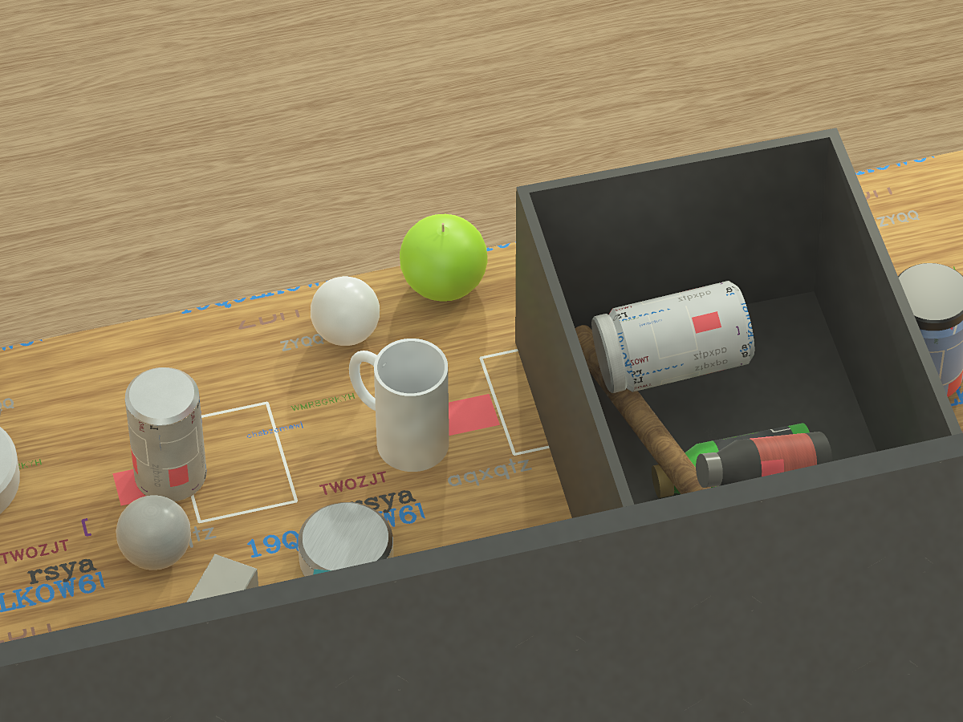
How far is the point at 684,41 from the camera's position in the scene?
4.72 m

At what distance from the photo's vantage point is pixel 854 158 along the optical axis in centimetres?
459.4

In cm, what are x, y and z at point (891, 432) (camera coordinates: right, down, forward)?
(36.9, 6.5, 340.8)

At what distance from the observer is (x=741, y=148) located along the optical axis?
3.42 m

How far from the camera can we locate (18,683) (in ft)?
8.74

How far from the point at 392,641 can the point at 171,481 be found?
70.6 centimetres

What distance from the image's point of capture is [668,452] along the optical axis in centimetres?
338.9

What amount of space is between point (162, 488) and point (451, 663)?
0.69m

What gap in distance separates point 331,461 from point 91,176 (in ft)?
3.94

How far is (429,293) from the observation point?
3554 mm

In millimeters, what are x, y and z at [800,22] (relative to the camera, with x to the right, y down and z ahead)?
(400, -425, 4740)

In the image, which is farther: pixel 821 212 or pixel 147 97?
pixel 147 97

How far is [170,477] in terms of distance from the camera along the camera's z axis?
3.41 m

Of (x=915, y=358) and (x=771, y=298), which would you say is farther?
(x=771, y=298)

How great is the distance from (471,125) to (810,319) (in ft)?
3.72

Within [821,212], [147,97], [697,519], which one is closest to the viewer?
[697,519]

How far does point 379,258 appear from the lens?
449.5 centimetres
